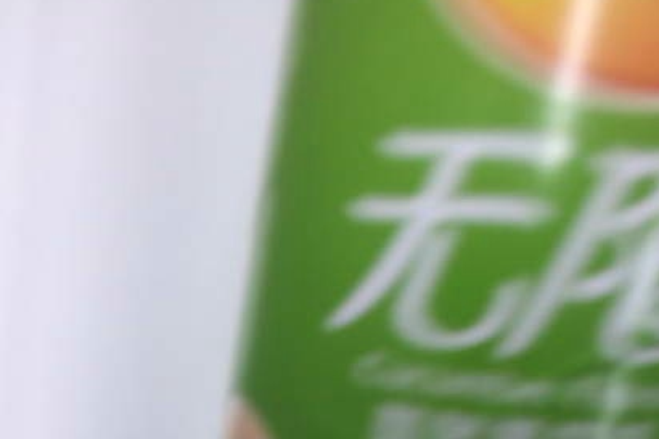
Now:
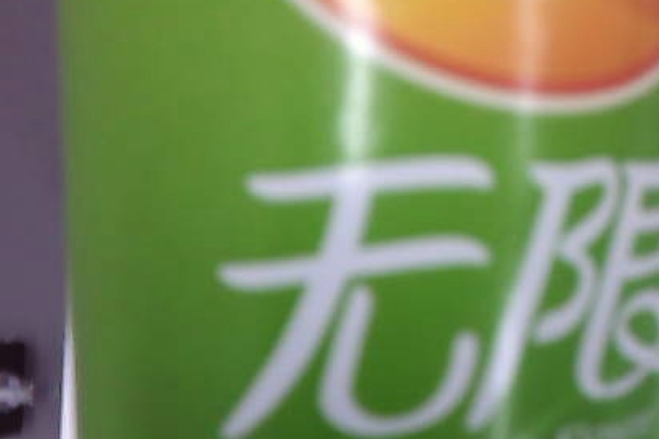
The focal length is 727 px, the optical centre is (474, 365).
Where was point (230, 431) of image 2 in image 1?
moved
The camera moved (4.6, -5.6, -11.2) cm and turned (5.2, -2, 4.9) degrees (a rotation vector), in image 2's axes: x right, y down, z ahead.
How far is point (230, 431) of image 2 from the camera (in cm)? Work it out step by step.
In image 1: it moved, so can't triangulate
Estimated depth ≈ 4.7 cm
